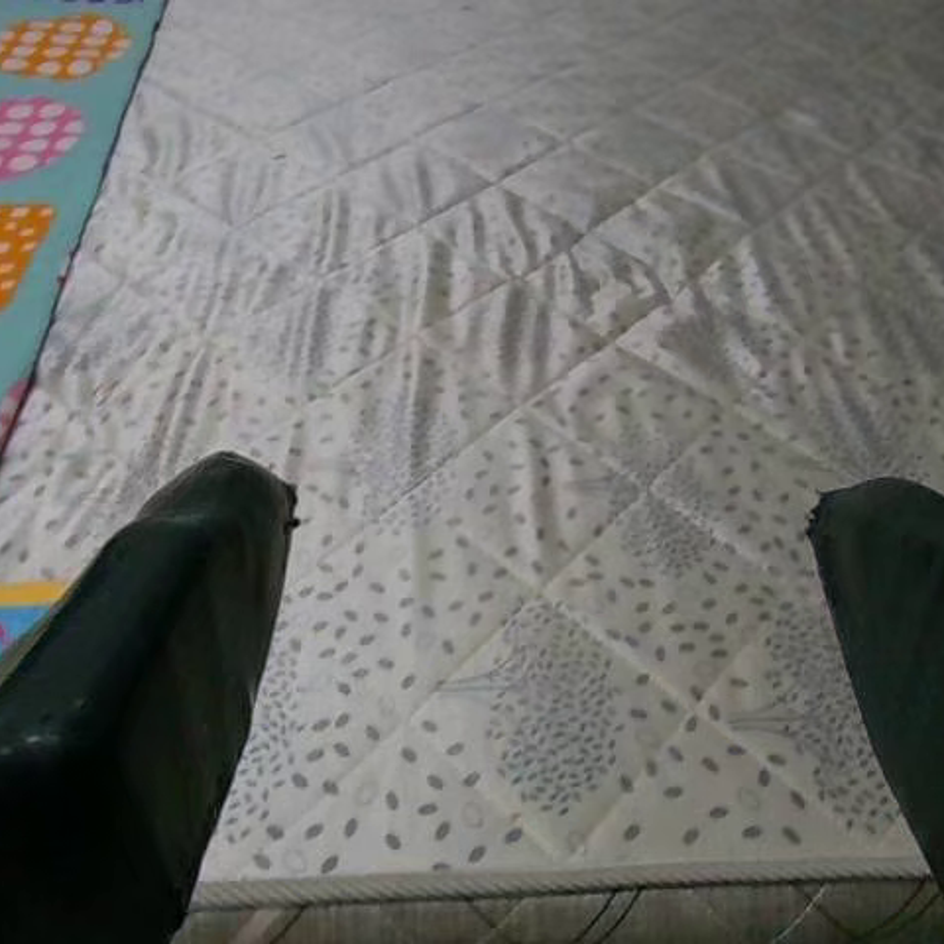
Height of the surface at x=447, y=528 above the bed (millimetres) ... 0
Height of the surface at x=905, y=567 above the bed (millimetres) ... 314
